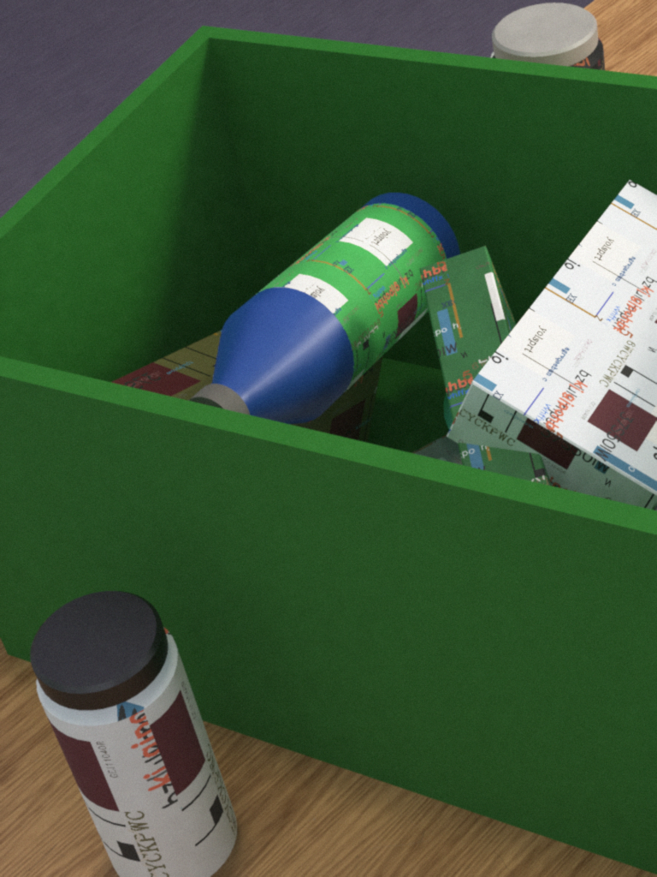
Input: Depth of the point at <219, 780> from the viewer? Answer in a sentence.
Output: I'd estimate 78.2 centimeters.
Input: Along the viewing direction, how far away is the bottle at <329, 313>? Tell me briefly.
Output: Close to 82.4 centimeters.
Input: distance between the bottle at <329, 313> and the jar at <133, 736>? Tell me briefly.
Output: Approximately 23.2 centimeters.
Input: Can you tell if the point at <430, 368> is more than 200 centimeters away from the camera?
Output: no
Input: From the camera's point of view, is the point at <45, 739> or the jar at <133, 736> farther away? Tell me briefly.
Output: Probably the point at <45, 739>.
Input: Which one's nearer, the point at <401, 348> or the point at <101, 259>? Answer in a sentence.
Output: The nearer one is the point at <101, 259>.
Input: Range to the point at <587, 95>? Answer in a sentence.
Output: I'd say 85.6 centimeters.
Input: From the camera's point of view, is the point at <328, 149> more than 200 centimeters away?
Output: no
